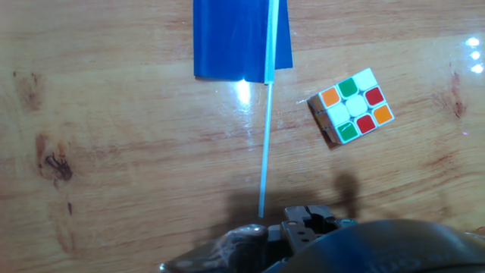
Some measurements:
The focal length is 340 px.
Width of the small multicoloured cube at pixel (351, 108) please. approximately 0.073m
